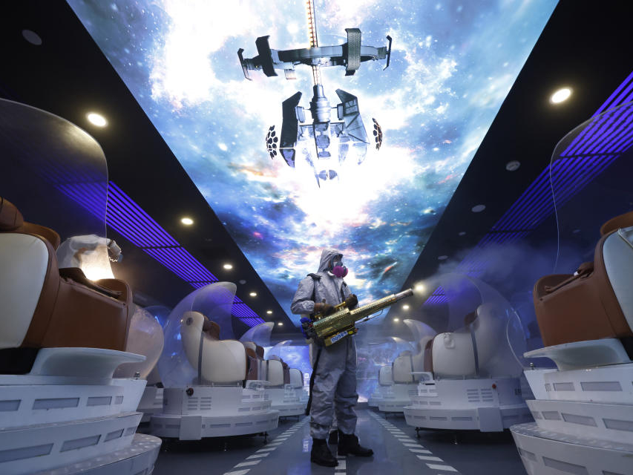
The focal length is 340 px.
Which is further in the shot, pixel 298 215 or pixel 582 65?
pixel 298 215

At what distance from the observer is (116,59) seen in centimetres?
419

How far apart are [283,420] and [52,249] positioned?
30.2ft

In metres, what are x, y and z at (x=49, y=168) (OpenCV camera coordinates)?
(-1.60, -0.41, 2.02)

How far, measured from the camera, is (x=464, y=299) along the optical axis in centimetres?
460

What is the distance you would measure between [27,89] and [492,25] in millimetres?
5920

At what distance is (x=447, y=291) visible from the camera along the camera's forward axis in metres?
4.86

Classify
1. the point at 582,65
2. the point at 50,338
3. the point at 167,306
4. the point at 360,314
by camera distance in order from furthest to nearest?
the point at 167,306 > the point at 582,65 > the point at 360,314 > the point at 50,338

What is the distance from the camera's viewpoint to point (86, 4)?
3.56 metres

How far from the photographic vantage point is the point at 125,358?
65.1 inches

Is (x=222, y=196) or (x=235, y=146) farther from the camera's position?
(x=222, y=196)

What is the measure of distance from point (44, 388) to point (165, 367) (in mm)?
3691

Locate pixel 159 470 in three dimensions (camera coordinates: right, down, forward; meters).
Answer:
(-1.39, 2.07, 2.99)

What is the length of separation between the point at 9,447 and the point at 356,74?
5.40 m

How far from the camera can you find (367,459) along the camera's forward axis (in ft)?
10.4

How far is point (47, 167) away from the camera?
201cm

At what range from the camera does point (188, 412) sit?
4.05 m

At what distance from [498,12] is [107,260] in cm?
496

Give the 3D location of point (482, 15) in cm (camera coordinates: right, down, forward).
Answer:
(207, -276, 416)

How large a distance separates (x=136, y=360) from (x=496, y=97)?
5.65 m

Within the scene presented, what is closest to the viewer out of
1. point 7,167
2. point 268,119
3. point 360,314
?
point 7,167

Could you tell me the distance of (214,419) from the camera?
391 cm

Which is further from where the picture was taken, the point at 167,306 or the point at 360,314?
the point at 167,306
